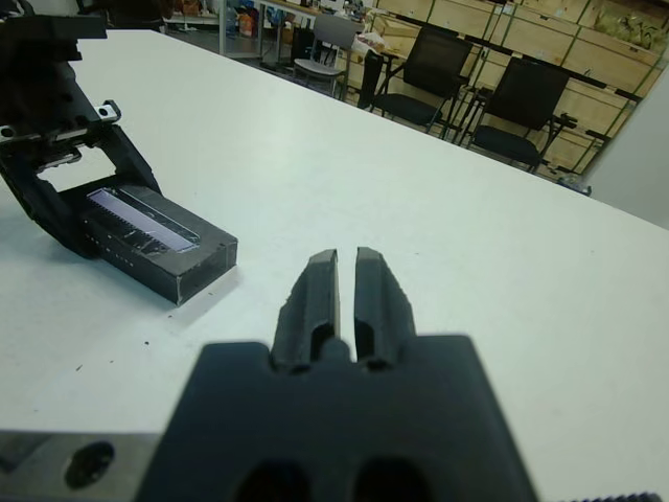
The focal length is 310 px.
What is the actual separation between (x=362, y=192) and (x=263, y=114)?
22.4cm

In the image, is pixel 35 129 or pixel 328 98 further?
pixel 328 98

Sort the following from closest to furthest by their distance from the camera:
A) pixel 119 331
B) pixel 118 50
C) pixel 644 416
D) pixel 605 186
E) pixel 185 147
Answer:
pixel 119 331
pixel 644 416
pixel 185 147
pixel 118 50
pixel 605 186

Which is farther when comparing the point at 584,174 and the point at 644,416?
the point at 584,174

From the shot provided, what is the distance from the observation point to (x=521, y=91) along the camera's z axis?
2.03 metres

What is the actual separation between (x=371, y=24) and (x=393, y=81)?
2.017ft

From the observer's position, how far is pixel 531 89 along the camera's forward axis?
2008mm

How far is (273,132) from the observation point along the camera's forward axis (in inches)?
16.22

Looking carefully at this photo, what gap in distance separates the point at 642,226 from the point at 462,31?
8.348 feet

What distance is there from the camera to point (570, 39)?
200.8cm

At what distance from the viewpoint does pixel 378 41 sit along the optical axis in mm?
2343

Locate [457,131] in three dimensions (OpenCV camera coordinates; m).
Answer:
(0.847, -1.036, 2.339)

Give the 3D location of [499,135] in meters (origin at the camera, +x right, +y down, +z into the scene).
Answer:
(1.032, -0.892, 2.075)

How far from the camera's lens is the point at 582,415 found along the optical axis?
19.3cm

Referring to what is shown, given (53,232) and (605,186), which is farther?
(605,186)

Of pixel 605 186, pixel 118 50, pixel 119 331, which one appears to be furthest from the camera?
pixel 605 186

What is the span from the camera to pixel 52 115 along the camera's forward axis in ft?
0.60

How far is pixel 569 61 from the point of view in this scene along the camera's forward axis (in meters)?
2.05

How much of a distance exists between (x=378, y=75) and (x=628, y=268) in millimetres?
2262

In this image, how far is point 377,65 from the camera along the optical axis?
6.991 feet

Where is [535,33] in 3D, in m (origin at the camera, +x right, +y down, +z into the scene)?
(1.313, -1.616, 2.095)

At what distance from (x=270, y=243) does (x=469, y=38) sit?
2.86 m

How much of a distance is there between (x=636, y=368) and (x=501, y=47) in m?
2.75
